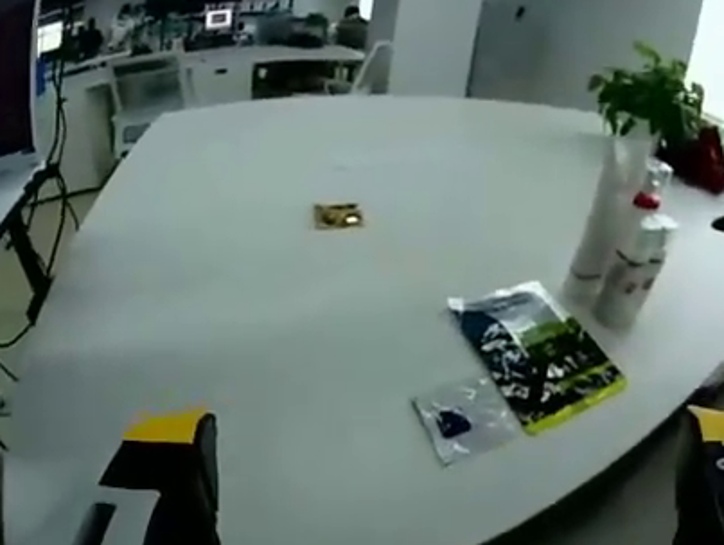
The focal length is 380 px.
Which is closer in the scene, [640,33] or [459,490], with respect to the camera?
[459,490]

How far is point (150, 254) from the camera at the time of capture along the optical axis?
429 mm

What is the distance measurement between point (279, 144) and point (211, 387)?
572 millimetres

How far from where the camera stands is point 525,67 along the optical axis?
2.824 meters

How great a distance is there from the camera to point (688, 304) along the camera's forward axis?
1.174 ft

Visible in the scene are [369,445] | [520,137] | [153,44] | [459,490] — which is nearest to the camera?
[459,490]

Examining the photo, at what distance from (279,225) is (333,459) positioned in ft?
1.042

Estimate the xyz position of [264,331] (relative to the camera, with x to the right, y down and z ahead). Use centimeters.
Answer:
(-9.1, 5.5, 34.2)

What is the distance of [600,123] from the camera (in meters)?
1.222

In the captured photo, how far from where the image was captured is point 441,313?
36.5 cm

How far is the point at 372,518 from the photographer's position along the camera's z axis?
210 mm

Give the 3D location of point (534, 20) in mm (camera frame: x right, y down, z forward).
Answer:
(1413, -2234, 2564)

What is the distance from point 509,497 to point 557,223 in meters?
0.429

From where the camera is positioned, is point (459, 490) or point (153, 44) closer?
point (459, 490)

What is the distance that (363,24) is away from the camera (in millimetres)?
3579

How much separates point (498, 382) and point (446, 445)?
0.075m

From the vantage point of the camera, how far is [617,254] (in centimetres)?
31.1
